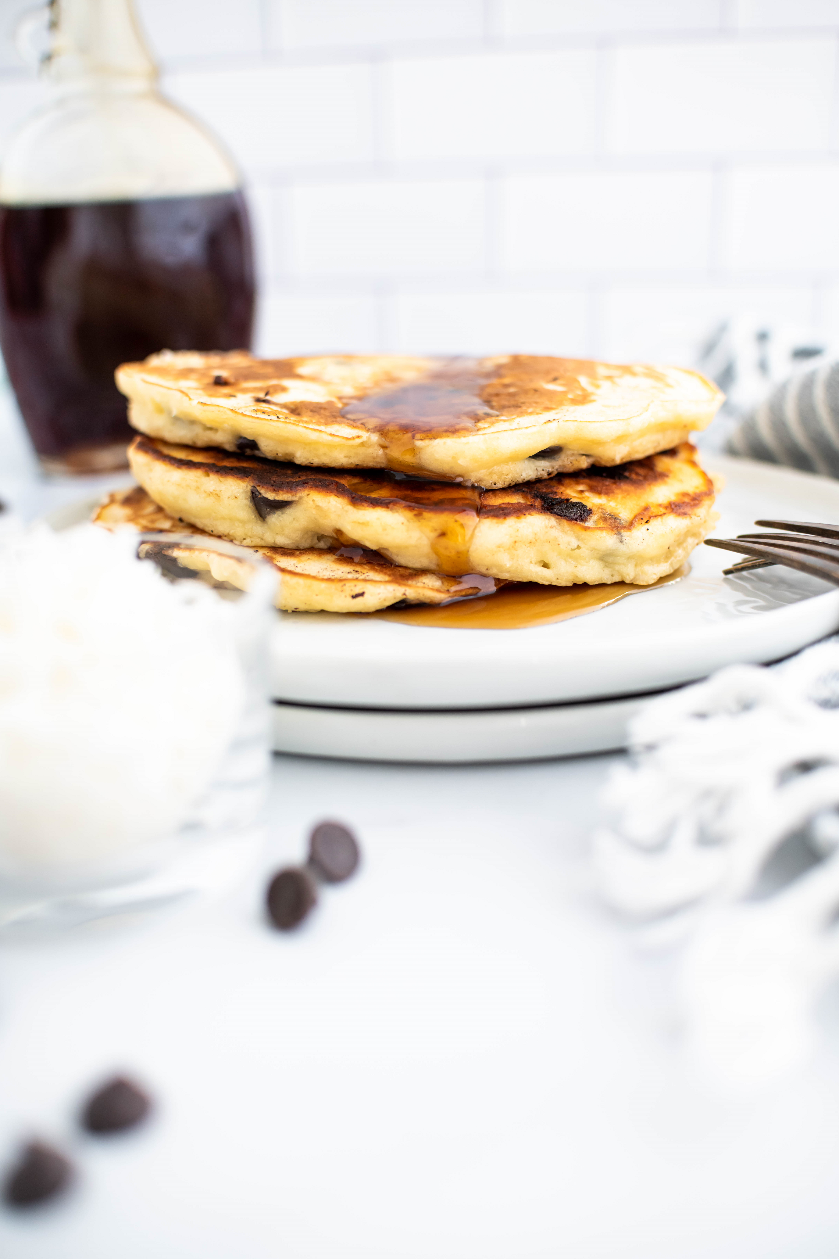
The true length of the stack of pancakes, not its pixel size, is 10.8 cm.
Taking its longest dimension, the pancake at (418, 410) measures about 11.2 cm.
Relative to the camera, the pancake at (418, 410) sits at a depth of 27.0 cm.
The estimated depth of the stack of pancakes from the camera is 25.5 cm.
